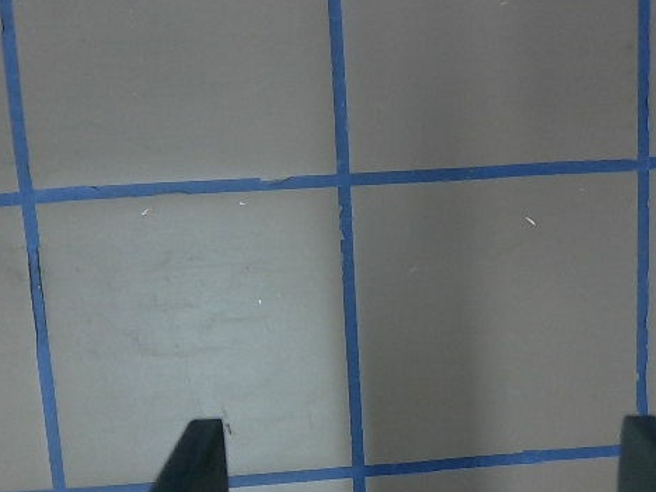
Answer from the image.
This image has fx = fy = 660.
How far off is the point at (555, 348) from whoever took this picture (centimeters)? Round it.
52 centimeters.
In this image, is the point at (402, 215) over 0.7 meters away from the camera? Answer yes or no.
No.
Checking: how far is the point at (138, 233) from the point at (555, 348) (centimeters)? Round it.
34 centimeters.
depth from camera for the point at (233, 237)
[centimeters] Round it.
51 centimeters.
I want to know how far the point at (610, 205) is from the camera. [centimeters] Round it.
51 centimeters.
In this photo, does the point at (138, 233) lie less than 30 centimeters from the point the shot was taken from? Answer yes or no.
No.
